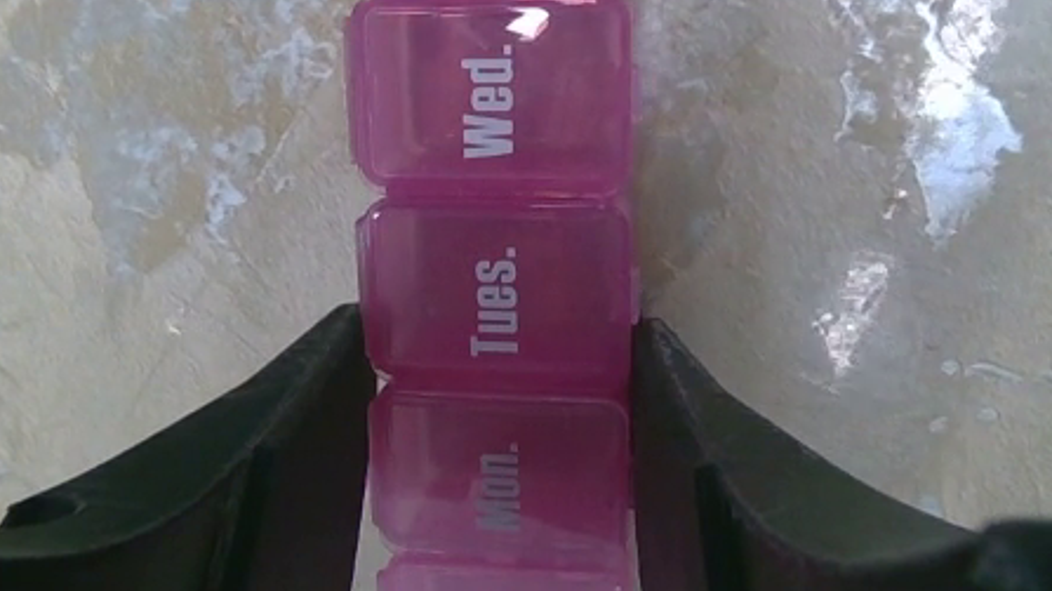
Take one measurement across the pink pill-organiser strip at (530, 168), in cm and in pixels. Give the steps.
Physical span ~ 3.7 cm
Edge pixels: (364, 170), (630, 167)
Span in pixels = sqrt((630 - 364)**2 + (170 - 167)**2) = 266 px
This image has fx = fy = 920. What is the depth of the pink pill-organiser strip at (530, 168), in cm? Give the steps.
Distance = focal length * physical span / span in pixels = 920 * 3.7 / 266 = 12.8 cm
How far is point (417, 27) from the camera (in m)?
0.12
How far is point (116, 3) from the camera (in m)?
0.15
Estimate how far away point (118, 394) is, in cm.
16.8
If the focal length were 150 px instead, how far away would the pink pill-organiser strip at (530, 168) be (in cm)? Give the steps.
Distance = focal length * physical span / span in pixels = 150 * 3.7 / 266 = 2.1 cm
